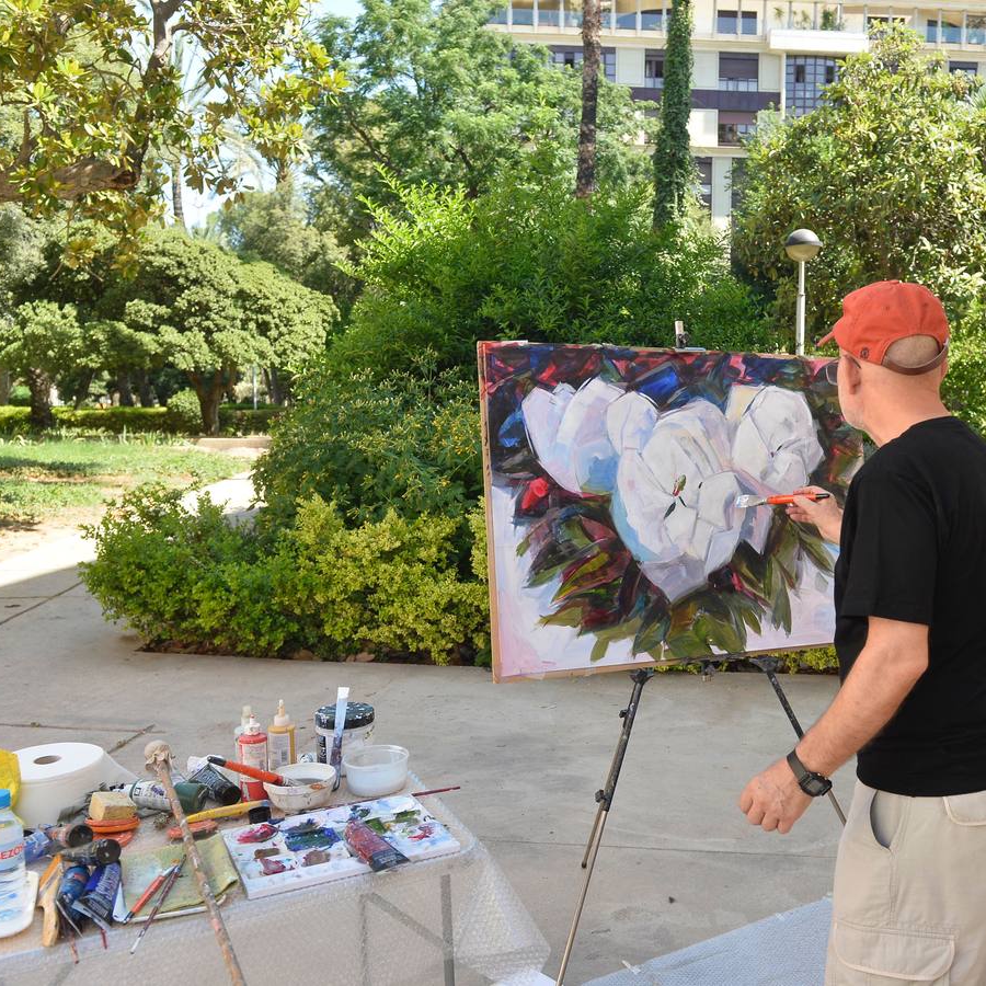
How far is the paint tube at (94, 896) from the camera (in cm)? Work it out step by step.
Opposite edges: (119, 863), (84, 916)
Real size across the line of sight ≈ 12.9 cm
Size in pixels = √((119 − 84)² + (916 − 863)²) = 64 px
Focal length ≈ 1060 px
Distance from the camera = focal length × real size ÷ size in pixels = 1060 × 12.9 ÷ 64 = 213.7 cm
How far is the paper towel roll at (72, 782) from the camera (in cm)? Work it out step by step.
Opposite edges: (19, 776), (135, 776)
Real size across the line of sight ≈ 28.7 cm
Size in pixels = 135 − 19 = 116 px
Distance from the camera = focal length × real size ÷ size in pixels = 1060 × 28.7 ÷ 116 = 262.3 cm
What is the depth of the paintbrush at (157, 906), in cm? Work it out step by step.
Opposite edges: (180, 863), (129, 951)
Real size across the line of sight ≈ 22.1 cm
Size in pixels = √((180 − 129)² + (951 − 863)²) = 102 px
Distance from the camera = focal length × real size ÷ size in pixels = 1060 × 22.1 ÷ 102 = 229.7 cm
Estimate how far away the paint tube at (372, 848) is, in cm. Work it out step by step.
Opposite edges: (347, 822), (399, 866)
Real size across the line of sight ≈ 15.6 cm
Size in pixels = √((399 − 347)² + (866 − 822)²) = 68 px
Distance from the camera = focal length × real size ÷ size in pixels = 1060 × 15.6 ÷ 68 = 243.2 cm
